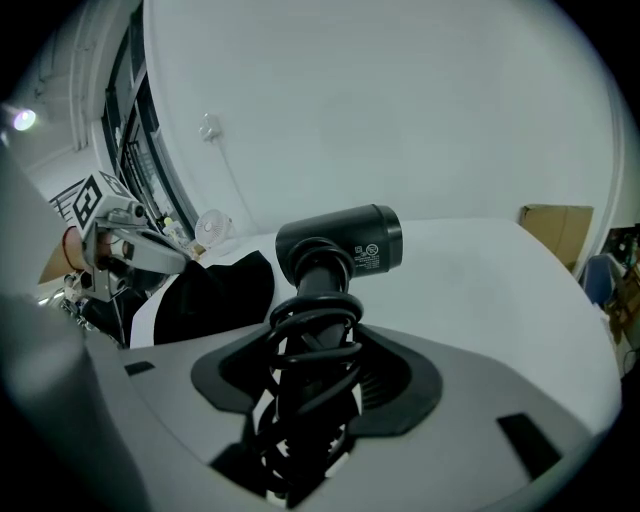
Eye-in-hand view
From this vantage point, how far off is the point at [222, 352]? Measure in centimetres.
6.1 cm.
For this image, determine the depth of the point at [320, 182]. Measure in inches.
18.3 in.
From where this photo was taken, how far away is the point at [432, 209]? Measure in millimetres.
399 mm.
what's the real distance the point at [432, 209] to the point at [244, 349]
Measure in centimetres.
55.0 cm.
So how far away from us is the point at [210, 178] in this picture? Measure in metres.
0.585 m.
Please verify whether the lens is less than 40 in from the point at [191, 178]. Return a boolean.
True
